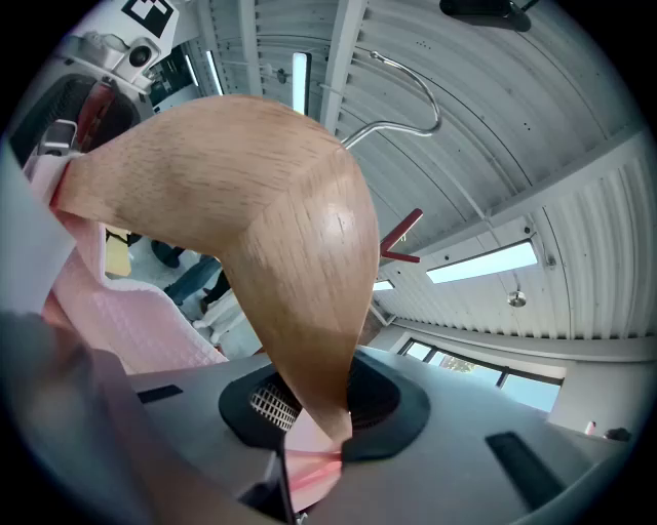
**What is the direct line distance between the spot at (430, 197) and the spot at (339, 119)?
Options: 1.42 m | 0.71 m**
1.42 m

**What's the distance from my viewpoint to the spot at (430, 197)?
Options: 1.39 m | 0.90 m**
1.39 m

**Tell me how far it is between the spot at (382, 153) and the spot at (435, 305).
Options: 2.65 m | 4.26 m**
2.65 m

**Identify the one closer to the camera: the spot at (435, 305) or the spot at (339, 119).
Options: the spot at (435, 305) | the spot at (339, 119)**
the spot at (339, 119)

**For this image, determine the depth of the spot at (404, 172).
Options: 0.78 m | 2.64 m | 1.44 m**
1.44 m

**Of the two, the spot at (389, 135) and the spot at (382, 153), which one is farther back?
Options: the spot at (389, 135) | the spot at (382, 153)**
the spot at (382, 153)

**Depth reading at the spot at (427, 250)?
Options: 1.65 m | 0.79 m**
1.65 m

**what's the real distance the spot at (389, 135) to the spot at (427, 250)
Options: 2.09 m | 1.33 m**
1.33 m

